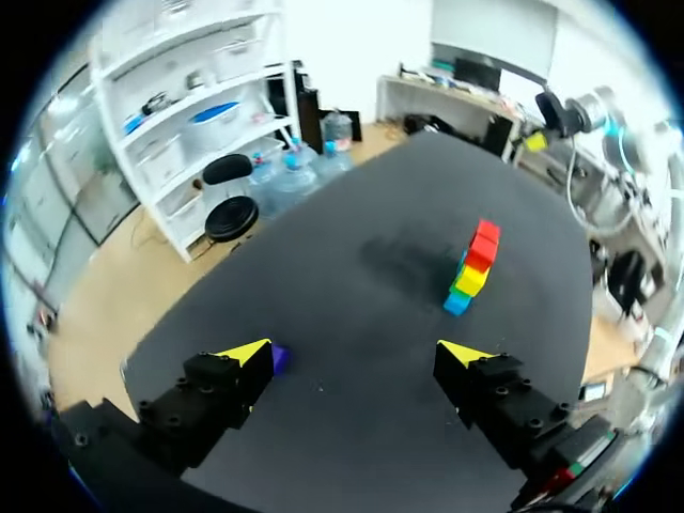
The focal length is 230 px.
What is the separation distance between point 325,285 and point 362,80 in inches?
102.60

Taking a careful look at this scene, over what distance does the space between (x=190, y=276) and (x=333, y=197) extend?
1.352 m

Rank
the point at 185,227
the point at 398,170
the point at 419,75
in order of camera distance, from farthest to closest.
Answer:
the point at 419,75, the point at 185,227, the point at 398,170

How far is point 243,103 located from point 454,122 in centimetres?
256.4

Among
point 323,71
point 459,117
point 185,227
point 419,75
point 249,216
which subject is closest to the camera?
point 249,216

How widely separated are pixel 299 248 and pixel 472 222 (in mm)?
349

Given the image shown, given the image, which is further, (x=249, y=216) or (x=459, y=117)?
(x=459, y=117)

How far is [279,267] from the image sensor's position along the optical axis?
358 millimetres

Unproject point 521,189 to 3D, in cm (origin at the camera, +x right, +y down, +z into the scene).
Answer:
(50.3, -21.4, 51.1)

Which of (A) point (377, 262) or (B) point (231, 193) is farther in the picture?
(B) point (231, 193)

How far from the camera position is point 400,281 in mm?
341

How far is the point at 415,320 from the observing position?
30.3 centimetres

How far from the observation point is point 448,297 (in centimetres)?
29.2

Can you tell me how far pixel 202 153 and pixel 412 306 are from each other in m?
1.491

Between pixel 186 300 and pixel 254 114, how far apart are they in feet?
5.148

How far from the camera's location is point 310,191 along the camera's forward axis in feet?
3.923

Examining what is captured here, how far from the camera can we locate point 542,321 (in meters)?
0.280

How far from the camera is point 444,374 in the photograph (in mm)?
94

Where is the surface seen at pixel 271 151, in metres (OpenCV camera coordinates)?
(-0.576, -0.785, 1.397)

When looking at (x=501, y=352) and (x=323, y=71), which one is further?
(x=323, y=71)

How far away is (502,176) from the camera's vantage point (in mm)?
545

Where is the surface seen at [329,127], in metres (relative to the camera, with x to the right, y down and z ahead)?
(-0.211, -1.221, 1.795)

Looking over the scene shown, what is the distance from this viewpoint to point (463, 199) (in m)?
0.464
